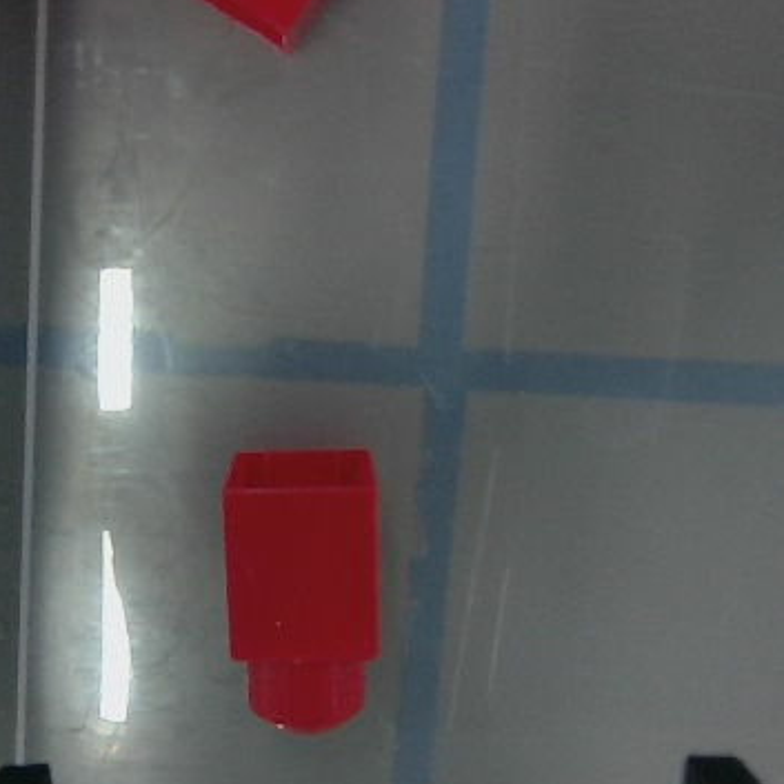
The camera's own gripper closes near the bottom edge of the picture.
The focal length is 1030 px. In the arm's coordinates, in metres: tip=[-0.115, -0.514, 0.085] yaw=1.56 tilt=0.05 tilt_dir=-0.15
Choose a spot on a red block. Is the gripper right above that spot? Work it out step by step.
Red block: pixel (303, 587)
Spot straight below the gripper: (346, 657)
Error right in the image ~ -0.009 m
Error up in the image ~ 0.016 m
Image right, in the arm's axes = (cos(yaw), sin(yaw)) = (cos(1.56), sin(1.56)) = (0.011, 1.000)
Image up, in the arm's axes = (-sin(yaw), cos(yaw)) = (-1.000, 0.011)
Move = error right * image right + error up * image up = -0.009 * (0.011, 1.000) + 0.016 * (-1.000, 0.011) = (-0.016, -0.009) m
Target = tip + move = (-0.115, -0.514) + (-0.016, -0.009) = (-0.131, -0.523) m
Length of the move = sqrt((-0.016)**2 + (-0.009)**2) = 0.018 m
Lined up (within 0.02 m)? 0.018 < 0.02, so yes
